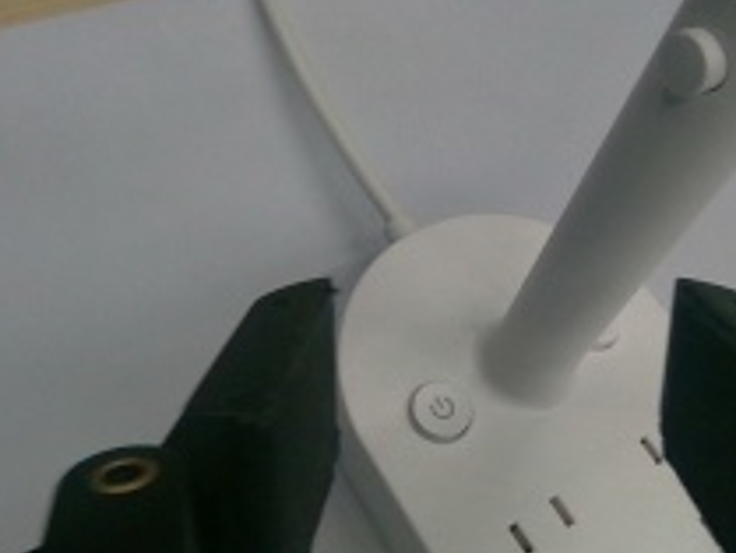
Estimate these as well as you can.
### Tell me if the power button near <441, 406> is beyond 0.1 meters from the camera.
yes

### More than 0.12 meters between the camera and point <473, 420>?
yes

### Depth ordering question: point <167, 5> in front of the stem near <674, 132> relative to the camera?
no

